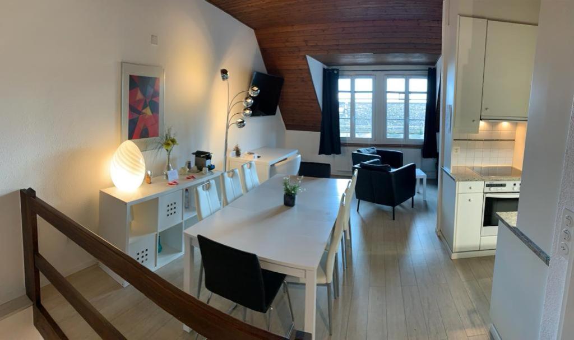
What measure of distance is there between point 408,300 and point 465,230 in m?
1.21

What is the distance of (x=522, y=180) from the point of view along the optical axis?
2125 millimetres

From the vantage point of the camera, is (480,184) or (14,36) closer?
(14,36)

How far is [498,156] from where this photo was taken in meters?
4.12

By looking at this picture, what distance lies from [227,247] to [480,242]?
9.70 feet

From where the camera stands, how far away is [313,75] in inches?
257

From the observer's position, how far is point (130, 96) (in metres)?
3.53

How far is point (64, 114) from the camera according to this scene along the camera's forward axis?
2.97m

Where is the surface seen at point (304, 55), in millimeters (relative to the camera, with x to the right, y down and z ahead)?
(296, -1987, 6059)

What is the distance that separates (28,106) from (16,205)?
78 centimetres

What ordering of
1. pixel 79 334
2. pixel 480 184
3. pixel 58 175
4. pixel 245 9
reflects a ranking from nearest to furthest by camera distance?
pixel 79 334
pixel 58 175
pixel 480 184
pixel 245 9

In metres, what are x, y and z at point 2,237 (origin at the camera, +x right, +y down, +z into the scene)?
(-2.17, 0.51, 2.68)

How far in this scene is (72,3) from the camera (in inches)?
115

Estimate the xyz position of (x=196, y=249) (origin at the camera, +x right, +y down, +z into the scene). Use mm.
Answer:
(-964, 848, 3730)

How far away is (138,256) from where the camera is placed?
3291 millimetres

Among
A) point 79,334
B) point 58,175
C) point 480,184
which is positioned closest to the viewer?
point 79,334

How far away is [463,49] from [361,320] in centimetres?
283

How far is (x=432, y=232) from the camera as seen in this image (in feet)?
14.7

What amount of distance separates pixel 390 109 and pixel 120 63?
18.6 feet

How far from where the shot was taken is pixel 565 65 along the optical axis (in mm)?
1658

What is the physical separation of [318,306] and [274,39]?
4.57 metres

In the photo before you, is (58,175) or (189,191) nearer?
(58,175)

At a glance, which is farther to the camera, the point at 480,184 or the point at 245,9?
the point at 245,9
